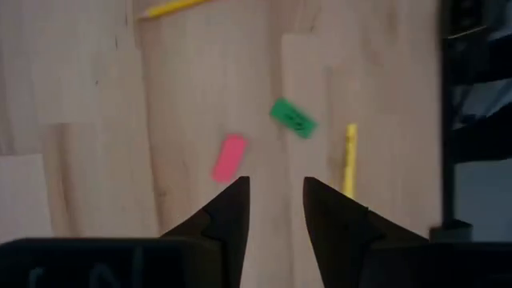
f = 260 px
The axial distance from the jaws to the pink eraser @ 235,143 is 148 millimeters.
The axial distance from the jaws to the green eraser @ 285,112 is 168 millimeters.
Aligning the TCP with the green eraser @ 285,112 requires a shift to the right.
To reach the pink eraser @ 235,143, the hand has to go left.
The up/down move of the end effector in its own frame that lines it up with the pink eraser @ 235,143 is 30 millimeters down.
